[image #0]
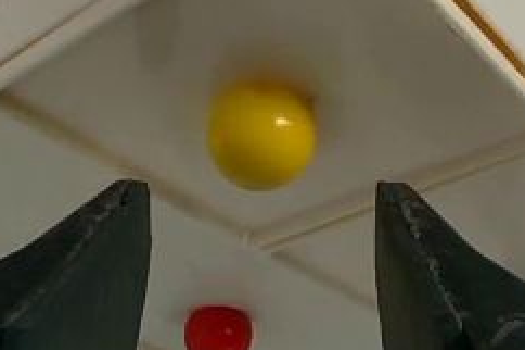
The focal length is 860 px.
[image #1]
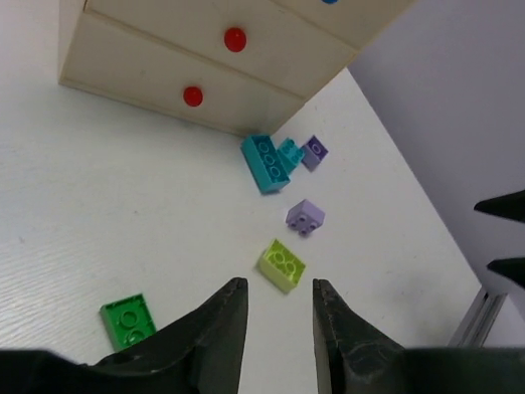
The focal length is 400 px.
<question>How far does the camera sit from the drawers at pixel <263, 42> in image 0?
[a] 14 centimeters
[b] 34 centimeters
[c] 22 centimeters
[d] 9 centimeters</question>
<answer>a</answer>
